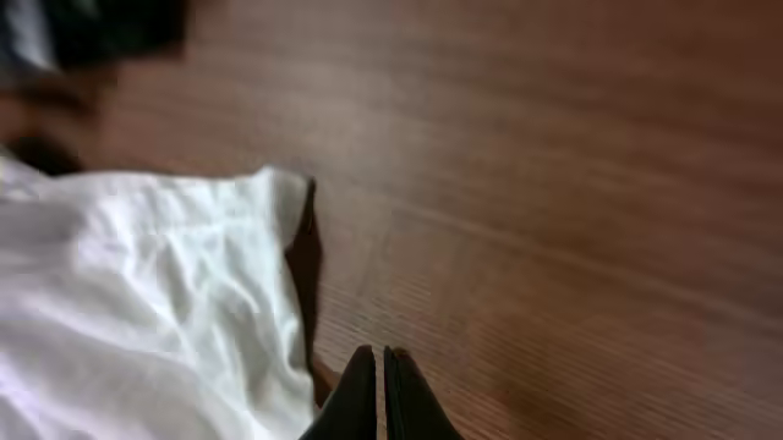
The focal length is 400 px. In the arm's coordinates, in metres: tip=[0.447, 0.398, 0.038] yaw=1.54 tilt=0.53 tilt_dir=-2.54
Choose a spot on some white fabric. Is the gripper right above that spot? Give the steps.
White fabric: at (153, 340)
Where the gripper would land: (431, 317)
Gap right in the image ≈ -0.121 m
Gap up in the image ≈ -0.020 m
Image right, in the arm's axes = (cos(yaw), sin(yaw)) = (cos(1.54), sin(1.54)) = (0.031, 1.000)
Image up, in the arm's axes = (-sin(yaw), cos(yaw)) = (-1.000, 0.031)
Move = gap right · image right + gap up · image up = -0.121 · (0.031, 1.000) + (-0.020) · (-1.000, 0.031) = (0.016, -0.122) m
Target = tip + move = (0.447, 0.398) + (0.016, -0.122) = (0.463, 0.276) m
Distance to move = √(0.016² + (-0.122)²) = 0.123 m
Lined up (within 0.02 m)? 0.123 ≥ 0.02, so no
